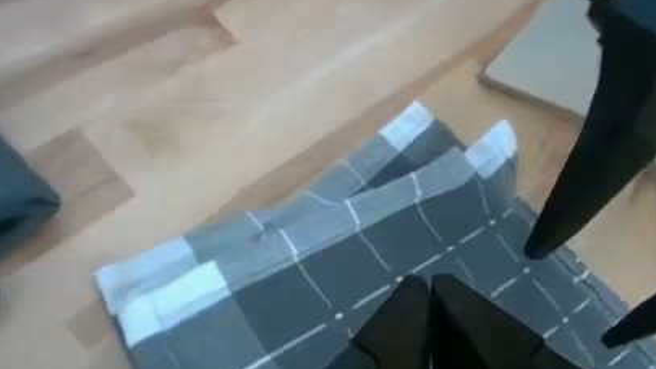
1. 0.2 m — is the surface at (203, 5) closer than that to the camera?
Nope.
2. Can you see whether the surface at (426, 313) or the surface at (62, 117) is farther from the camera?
That would be the surface at (62, 117).
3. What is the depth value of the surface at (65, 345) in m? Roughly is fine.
Somewhere near 0.21 m.
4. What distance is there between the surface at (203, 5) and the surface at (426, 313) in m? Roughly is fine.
Roughly 0.28 m in a straight line.
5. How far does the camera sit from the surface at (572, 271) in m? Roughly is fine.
It's roughly 0.28 m from the lens.
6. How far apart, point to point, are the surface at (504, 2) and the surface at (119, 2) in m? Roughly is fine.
roughly 0.28 m
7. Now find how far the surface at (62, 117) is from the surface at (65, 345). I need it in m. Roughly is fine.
Straight line: 0.11 m.
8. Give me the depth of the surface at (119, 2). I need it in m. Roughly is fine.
Estimated at 0.30 m.
